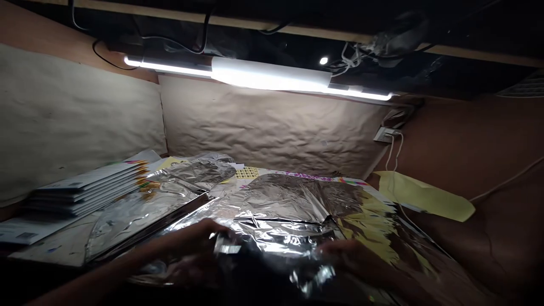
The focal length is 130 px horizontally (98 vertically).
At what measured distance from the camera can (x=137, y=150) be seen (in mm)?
597

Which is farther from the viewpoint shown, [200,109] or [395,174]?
[200,109]

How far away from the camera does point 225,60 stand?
0.400 m

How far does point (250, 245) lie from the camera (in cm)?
34.1

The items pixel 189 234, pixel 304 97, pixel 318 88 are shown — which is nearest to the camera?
pixel 189 234

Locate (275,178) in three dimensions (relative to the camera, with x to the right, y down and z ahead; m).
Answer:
(0.051, 0.184, 0.715)

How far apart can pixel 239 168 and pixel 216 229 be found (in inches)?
20.01

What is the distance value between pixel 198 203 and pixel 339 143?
728 mm

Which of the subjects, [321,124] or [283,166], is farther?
[283,166]

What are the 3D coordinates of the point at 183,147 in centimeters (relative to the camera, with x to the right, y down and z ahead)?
(-47.5, -4.2, 77.2)

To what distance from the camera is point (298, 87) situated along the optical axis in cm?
44.3

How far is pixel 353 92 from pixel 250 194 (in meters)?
0.597

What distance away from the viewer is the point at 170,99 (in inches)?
25.99

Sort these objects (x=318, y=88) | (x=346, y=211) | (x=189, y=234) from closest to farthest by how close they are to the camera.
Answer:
(x=189, y=234), (x=318, y=88), (x=346, y=211)

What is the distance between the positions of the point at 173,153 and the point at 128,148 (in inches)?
9.69

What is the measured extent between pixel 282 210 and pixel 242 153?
440mm

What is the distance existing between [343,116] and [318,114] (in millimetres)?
120

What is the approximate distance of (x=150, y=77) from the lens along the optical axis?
55.1 centimetres

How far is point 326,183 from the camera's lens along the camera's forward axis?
734 millimetres

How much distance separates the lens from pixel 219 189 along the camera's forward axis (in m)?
0.550

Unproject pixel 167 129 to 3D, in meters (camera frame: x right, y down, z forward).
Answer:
(-0.555, -0.176, 0.751)

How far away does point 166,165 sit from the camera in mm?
663

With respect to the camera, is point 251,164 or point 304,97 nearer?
point 304,97
